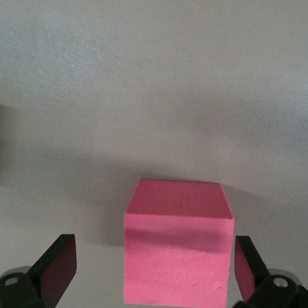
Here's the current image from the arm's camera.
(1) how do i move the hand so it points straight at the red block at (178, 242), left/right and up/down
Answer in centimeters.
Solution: Right 1.3 centimetres, then up 0.7 centimetres.
